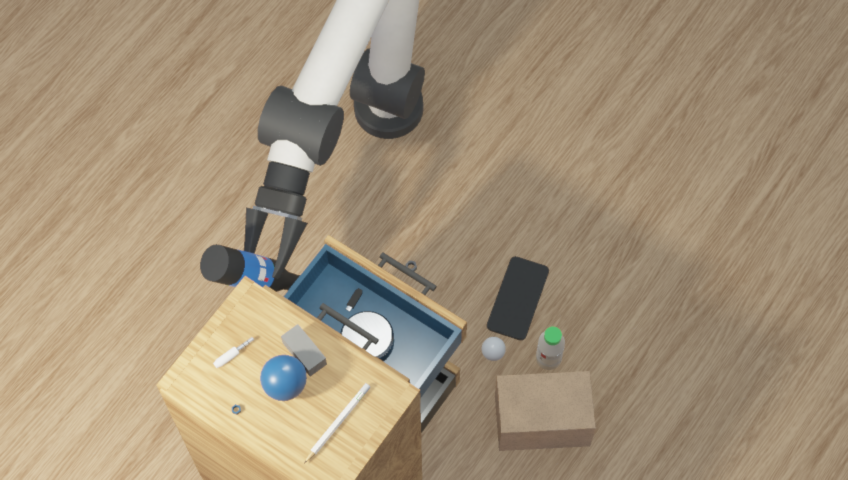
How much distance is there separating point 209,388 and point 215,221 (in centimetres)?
67.2

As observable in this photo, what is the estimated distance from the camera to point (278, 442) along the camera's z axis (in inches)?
83.93

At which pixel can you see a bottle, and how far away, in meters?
(241, 265), 2.375 meters

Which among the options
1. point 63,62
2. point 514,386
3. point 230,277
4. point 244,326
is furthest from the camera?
point 63,62

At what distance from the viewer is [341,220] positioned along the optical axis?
2786 millimetres

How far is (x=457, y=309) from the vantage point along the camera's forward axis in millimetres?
2706

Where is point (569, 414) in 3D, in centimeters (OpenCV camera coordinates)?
(24.5, 29.4, 251.4)

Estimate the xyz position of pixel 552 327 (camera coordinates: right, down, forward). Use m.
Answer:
(0.222, 0.151, 2.571)

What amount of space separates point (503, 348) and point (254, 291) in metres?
0.575

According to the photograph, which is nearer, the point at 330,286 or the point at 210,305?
the point at 330,286

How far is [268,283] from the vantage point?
2.437 metres

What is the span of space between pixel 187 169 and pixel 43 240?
298 millimetres

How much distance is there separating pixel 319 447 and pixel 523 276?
0.726 meters

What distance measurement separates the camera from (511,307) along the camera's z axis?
2698mm

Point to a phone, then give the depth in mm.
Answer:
(517, 298), 2706 mm

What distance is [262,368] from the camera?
2132 mm

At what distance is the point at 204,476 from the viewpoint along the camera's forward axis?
8.310 ft

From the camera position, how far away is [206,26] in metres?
2.976

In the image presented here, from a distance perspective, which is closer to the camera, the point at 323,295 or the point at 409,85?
the point at 323,295
